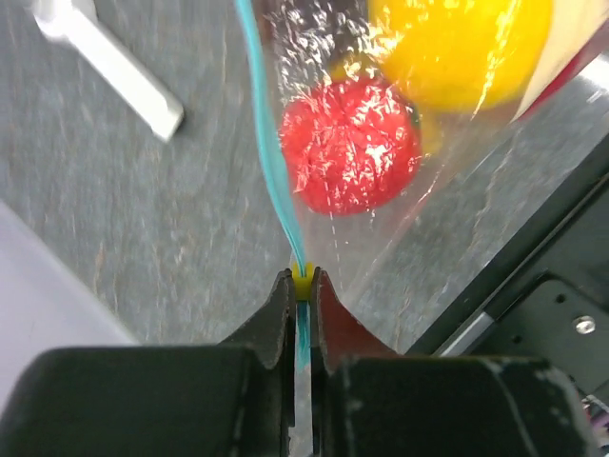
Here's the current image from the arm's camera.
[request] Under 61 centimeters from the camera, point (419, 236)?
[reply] yes
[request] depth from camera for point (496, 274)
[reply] about 26.6 centimeters
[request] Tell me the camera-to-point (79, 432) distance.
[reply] about 2.9 centimeters
